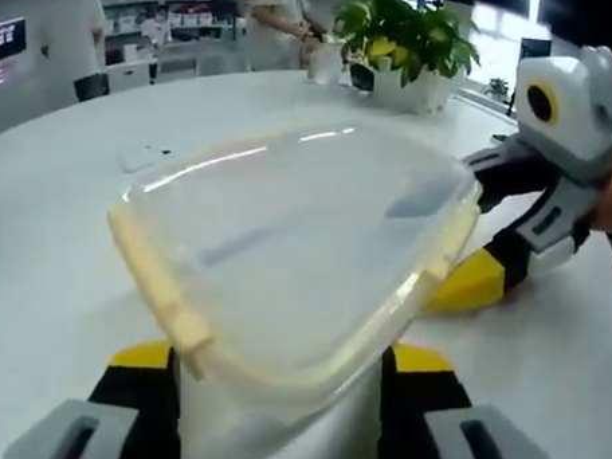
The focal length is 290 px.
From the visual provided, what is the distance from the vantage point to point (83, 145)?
12.04 inches

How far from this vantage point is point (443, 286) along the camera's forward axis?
0.137m

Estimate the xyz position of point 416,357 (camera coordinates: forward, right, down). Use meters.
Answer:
(0.094, 0.043, 0.049)

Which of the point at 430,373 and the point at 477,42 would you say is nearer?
the point at 430,373

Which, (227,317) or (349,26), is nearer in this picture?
(227,317)

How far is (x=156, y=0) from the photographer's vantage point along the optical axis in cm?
318.9

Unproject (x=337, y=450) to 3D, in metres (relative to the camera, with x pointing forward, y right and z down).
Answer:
(0.090, 0.015, 0.091)

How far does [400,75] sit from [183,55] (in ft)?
8.271

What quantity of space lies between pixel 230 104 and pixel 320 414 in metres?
0.525

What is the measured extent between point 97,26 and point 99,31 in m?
0.075

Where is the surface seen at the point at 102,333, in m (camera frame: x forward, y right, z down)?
(0.115, -0.107, 0.058)

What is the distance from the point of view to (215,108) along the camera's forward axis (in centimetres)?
46.4

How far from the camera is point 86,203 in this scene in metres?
0.202

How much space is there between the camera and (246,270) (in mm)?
141

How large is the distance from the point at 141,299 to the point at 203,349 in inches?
3.51

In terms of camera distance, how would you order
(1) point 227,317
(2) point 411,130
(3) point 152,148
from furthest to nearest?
(2) point 411,130 → (3) point 152,148 → (1) point 227,317

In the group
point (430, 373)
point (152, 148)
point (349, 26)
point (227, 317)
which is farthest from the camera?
point (349, 26)

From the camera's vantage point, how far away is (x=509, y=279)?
0.391ft

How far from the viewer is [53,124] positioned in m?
0.404

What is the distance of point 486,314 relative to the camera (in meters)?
0.156

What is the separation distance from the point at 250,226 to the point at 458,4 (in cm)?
624.1

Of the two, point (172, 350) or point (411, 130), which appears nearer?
point (172, 350)

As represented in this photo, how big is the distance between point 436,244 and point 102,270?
0.195m
